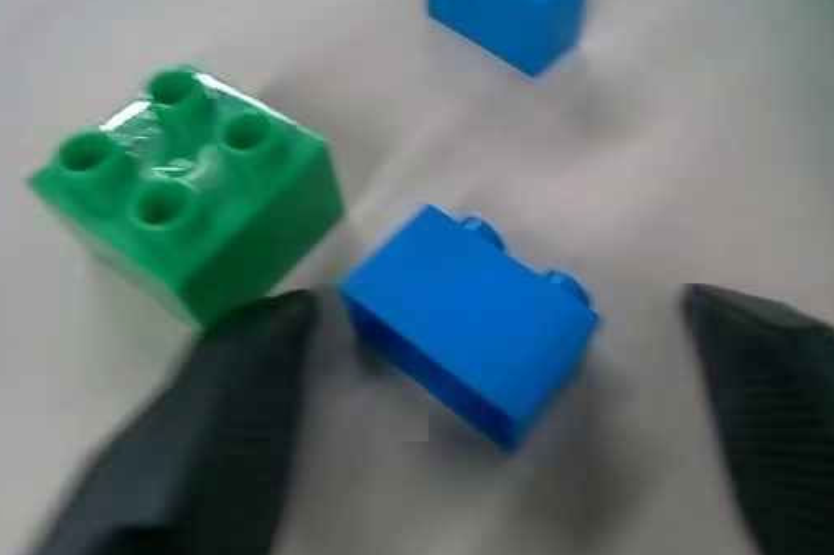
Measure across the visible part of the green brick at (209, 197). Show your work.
Physical size ≈ 3.6 cm
Edges: (123, 111), (285, 273)
Apparent size = √((285 - 123)² + (273 - 111)²) = 229 px
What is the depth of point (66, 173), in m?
0.09
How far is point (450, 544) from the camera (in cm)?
8.8
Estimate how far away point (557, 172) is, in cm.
12.2
